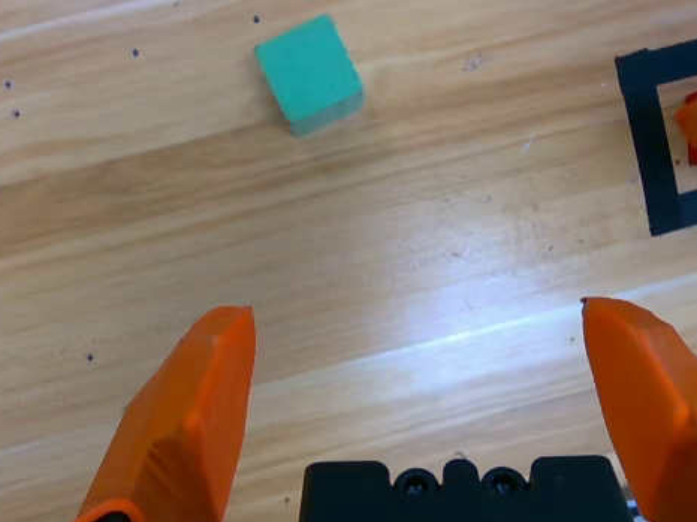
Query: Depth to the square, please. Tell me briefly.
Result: 333 millimetres, roughly.
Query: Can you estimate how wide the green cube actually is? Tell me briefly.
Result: Looks like 41 millimetres.
